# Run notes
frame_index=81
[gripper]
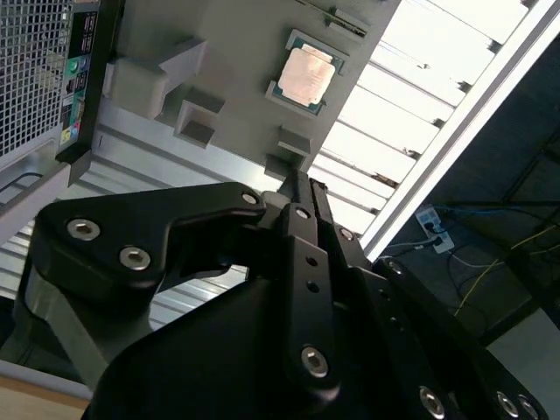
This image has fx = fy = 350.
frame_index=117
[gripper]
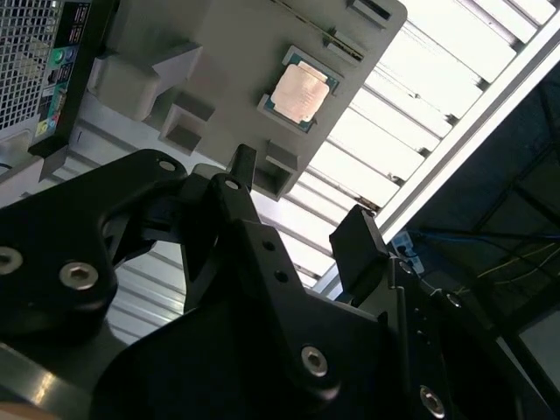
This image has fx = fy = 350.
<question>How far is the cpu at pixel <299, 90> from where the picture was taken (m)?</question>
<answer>0.309 meters</answer>
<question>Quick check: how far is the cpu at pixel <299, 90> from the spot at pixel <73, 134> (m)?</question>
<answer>0.239 meters</answer>
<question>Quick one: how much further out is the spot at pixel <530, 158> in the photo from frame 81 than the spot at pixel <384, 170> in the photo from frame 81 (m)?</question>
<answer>0.825 meters</answer>
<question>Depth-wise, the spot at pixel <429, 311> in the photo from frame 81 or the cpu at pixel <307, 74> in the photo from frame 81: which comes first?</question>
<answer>the spot at pixel <429, 311> in the photo from frame 81</answer>
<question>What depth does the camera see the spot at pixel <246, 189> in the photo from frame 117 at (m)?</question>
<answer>0.113 meters</answer>
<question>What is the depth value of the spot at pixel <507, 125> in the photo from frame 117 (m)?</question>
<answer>1.142 meters</answer>
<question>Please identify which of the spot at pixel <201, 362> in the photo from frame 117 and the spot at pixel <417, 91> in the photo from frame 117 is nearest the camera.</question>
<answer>the spot at pixel <201, 362> in the photo from frame 117</answer>
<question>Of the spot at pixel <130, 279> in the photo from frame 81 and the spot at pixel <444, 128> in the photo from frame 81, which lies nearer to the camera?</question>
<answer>the spot at pixel <130, 279> in the photo from frame 81</answer>
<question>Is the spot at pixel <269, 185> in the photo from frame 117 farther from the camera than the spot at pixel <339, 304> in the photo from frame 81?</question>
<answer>yes</answer>
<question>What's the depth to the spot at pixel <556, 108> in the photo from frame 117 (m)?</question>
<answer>1.112 meters</answer>
